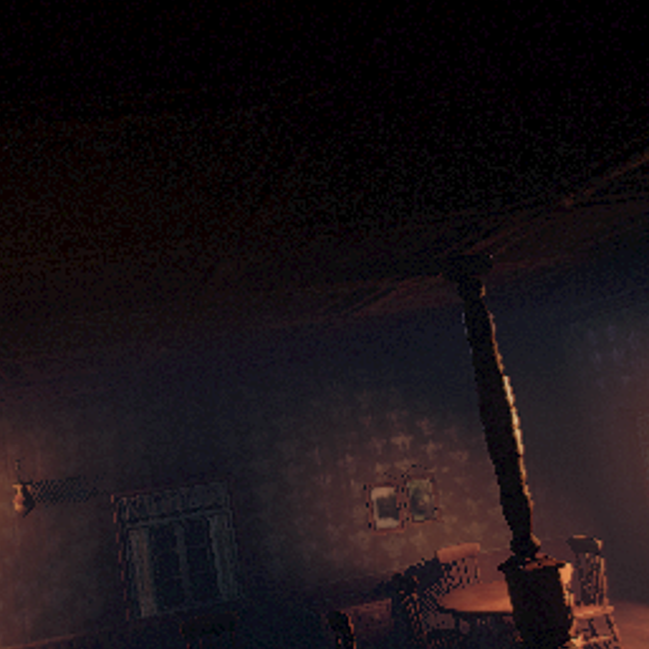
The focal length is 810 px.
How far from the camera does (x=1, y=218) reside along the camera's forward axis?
11.0 ft

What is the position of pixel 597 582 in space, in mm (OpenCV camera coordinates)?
(2901, 2794, 9326)

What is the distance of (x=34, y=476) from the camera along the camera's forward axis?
9.82 m

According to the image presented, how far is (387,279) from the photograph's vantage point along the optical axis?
6705 mm

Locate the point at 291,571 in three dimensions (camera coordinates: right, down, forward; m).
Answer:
(-0.48, 3.19, 10.58)

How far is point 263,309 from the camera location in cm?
713

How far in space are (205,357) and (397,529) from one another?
3498mm

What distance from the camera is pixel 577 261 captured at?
758cm

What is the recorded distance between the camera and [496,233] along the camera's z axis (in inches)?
223

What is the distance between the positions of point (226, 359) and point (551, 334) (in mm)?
4864

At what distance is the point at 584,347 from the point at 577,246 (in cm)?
539

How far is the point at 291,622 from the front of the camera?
411 inches

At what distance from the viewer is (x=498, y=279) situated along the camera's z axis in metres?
7.81

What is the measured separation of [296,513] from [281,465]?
0.65m

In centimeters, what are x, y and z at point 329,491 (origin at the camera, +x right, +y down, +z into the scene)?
(1, 221, 1091)

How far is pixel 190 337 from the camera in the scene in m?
8.06

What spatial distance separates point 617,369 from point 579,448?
1.46 metres
